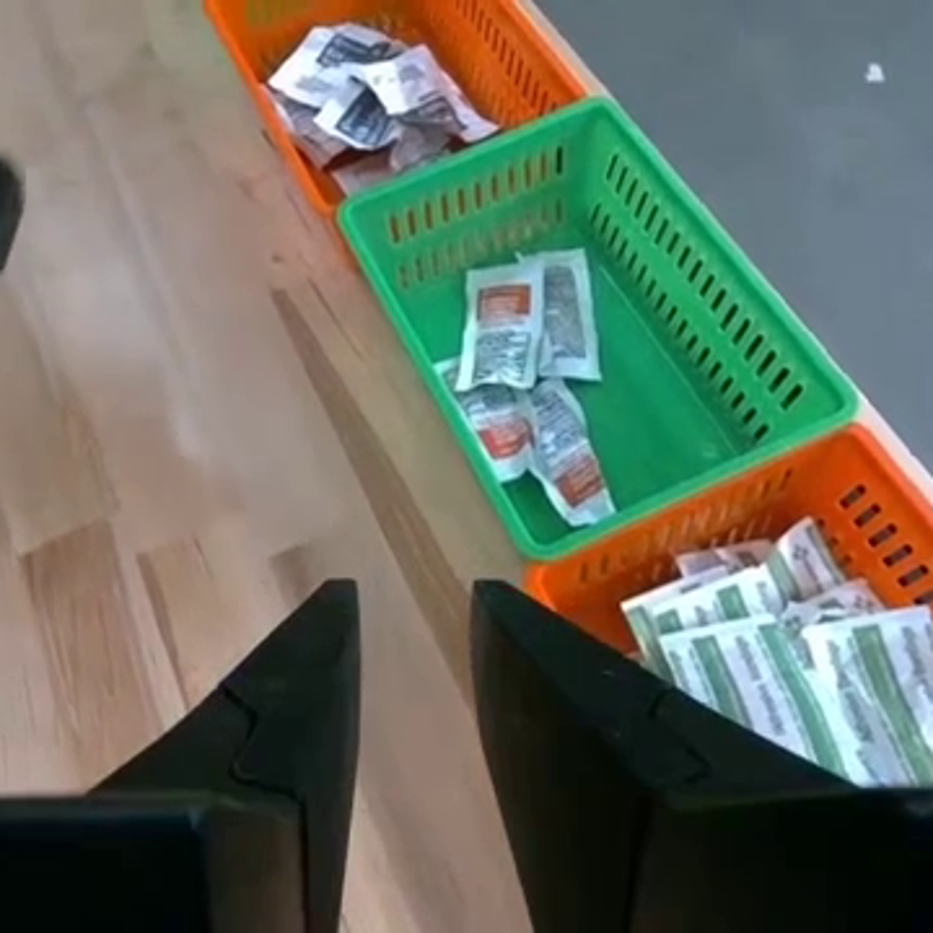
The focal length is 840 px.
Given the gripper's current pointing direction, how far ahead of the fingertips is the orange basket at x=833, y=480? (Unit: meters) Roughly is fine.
0.14 m ahead.
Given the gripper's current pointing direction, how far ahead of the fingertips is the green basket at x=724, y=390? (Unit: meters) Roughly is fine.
0.20 m ahead.
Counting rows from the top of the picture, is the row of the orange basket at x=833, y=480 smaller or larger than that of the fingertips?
The row number is smaller for the orange basket at x=833, y=480.
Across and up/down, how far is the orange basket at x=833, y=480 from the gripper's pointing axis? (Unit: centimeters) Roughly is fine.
Move 14 cm to the right and 4 cm down.
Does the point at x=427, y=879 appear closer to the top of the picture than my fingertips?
Nope.
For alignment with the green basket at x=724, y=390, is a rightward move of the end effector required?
Yep.
